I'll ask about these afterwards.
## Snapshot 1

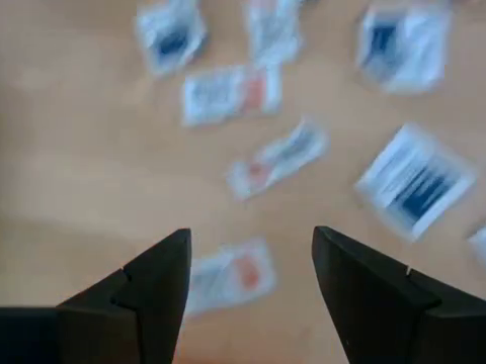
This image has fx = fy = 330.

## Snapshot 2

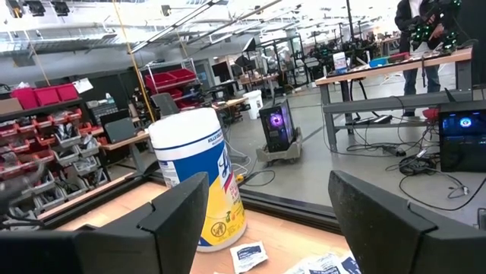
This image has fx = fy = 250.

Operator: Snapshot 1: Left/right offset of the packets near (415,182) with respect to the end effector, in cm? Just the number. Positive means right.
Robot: 10.6
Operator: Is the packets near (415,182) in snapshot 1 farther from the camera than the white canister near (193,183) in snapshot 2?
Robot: yes
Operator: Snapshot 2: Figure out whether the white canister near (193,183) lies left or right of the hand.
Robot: left
